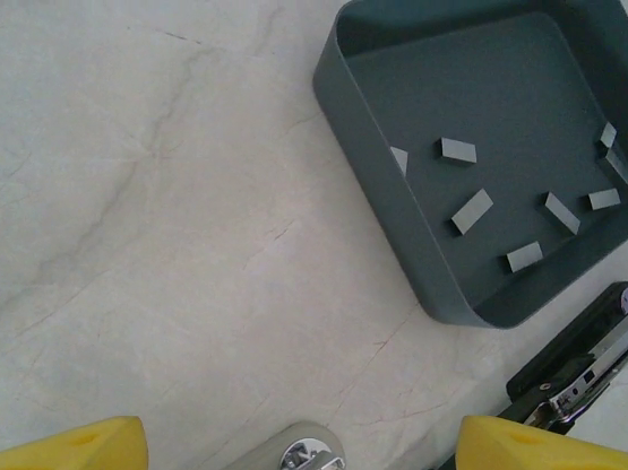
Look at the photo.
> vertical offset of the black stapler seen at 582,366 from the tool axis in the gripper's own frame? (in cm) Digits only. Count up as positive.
-9.0
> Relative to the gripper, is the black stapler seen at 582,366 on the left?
No.
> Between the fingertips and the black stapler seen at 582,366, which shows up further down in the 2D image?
The fingertips.
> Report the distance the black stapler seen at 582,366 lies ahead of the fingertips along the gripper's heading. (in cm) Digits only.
13.8
